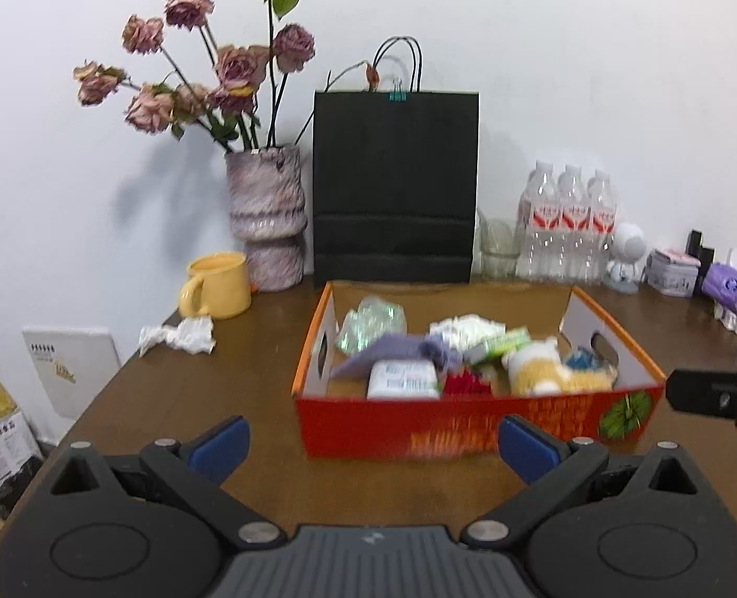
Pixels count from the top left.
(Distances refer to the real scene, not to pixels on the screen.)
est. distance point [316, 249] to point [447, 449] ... 41.0 centimeters
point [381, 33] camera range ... 57.8 centimeters
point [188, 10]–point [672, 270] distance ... 94.3 centimeters
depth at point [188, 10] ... 34.4 centimeters
